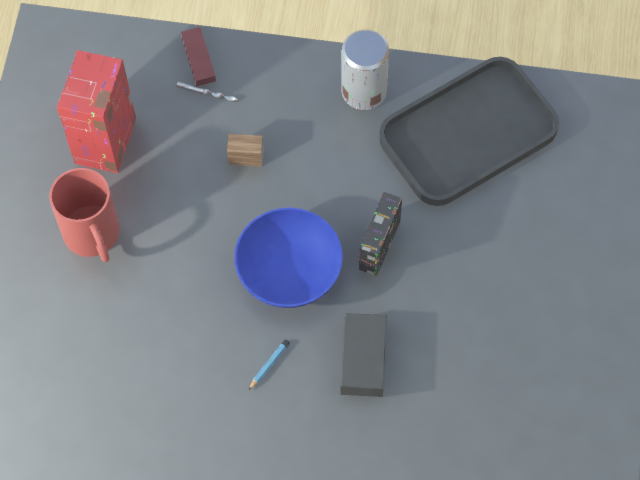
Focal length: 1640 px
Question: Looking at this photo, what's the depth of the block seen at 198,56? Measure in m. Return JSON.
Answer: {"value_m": 2.39}

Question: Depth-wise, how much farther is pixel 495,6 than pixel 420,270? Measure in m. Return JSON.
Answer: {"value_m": 1.14}

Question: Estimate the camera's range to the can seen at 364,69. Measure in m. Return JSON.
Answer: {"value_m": 2.26}

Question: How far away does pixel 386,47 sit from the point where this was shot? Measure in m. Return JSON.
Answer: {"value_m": 2.27}

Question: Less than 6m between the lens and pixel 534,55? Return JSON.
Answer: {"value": true}

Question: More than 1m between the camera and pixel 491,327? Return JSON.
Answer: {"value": true}

